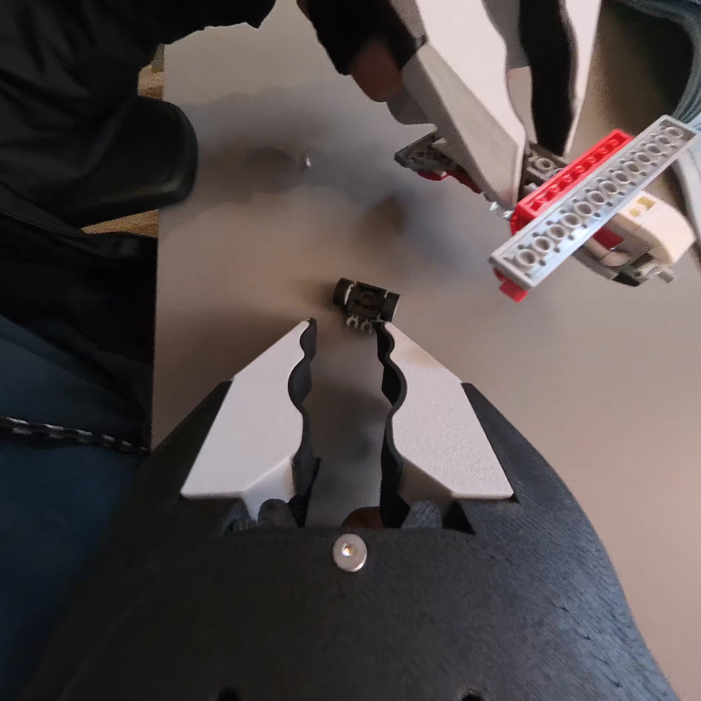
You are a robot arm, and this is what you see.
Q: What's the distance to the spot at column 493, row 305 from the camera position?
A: Roughly 15.2 centimeters.
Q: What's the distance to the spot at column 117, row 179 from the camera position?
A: Roughly 17.0 centimeters.
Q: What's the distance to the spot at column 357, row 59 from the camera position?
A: Roughly 10.5 centimeters.
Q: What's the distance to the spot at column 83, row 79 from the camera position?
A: Roughly 15.0 centimeters.
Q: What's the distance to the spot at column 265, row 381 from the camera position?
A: Roughly 9.4 centimeters.
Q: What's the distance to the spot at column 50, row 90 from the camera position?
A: Roughly 14.3 centimeters.
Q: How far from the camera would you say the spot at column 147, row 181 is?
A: Roughly 16.9 centimeters.
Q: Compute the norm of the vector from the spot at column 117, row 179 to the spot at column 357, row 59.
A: Roughly 15.2 centimeters.
